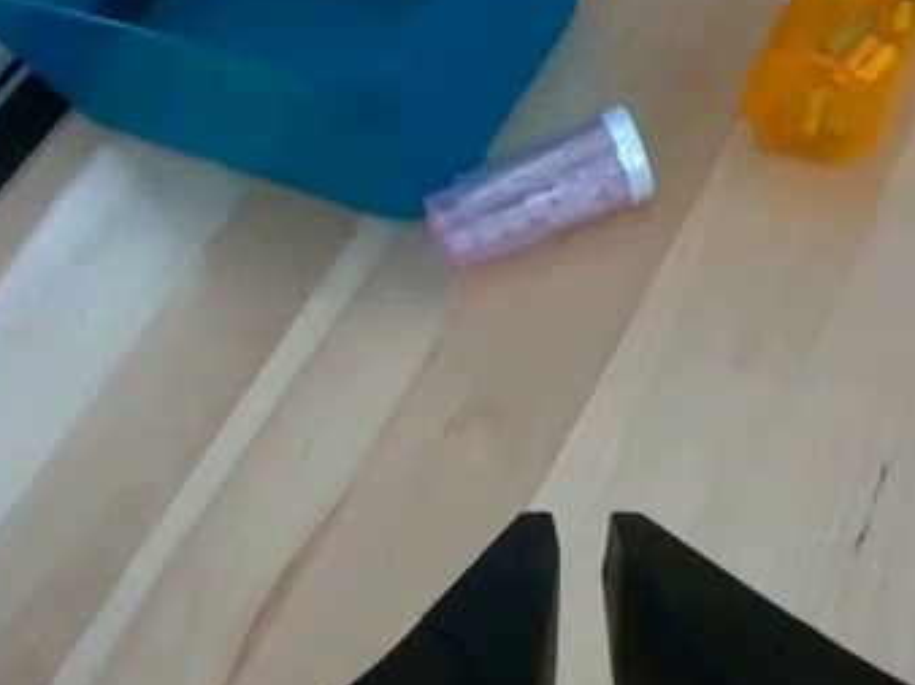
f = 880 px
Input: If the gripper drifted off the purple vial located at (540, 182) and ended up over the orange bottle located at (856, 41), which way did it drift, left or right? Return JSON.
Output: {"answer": "right"}
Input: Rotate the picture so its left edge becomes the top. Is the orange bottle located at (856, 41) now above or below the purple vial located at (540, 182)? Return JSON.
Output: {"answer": "below"}
